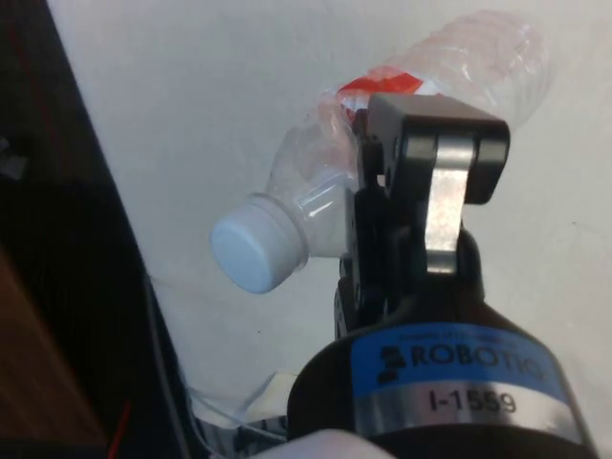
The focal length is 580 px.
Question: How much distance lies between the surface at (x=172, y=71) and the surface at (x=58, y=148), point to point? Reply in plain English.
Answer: I get 1.231 m.

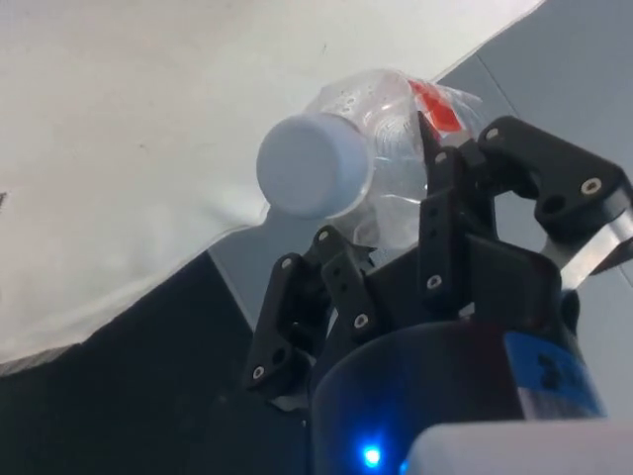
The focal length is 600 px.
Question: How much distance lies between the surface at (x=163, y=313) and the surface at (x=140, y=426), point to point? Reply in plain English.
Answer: I get 0.251 m.

